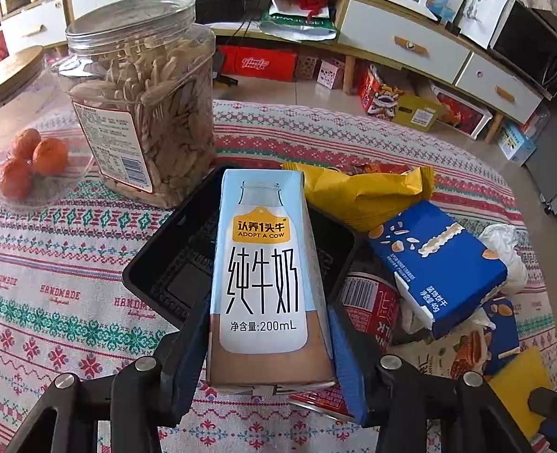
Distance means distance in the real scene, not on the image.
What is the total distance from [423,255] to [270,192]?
114mm

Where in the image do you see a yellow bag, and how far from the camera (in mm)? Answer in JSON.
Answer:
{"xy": [363, 196], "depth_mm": 216}

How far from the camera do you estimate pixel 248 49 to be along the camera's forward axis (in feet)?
3.161

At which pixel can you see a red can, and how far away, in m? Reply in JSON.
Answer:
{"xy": [367, 308], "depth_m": 0.171}

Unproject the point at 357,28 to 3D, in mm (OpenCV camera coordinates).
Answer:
(265, -655, 816)

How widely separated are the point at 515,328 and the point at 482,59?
3.687ft

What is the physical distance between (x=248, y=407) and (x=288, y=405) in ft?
0.088

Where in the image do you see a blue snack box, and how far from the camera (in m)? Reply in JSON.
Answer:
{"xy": [437, 261], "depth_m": 0.171}

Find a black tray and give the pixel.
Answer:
(172, 266)

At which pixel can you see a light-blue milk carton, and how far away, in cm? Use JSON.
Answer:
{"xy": [263, 257], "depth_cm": 11.1}

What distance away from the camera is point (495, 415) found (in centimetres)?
4.6

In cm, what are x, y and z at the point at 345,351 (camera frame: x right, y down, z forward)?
(2.0, 3.7, 8.2)

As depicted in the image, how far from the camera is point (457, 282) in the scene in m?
0.156

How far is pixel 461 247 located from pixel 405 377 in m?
0.139

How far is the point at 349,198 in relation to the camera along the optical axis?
0.710ft

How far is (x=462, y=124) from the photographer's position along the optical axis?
1.133m

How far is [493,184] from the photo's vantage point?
34.8 centimetres

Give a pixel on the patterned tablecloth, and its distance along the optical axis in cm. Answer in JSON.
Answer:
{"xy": [23, 294], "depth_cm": 17.3}

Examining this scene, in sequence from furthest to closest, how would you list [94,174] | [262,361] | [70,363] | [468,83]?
[468,83]
[94,174]
[70,363]
[262,361]

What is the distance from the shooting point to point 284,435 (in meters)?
0.164

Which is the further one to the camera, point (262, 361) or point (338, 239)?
point (338, 239)

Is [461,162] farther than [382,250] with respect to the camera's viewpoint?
Yes

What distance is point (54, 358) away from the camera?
156 millimetres
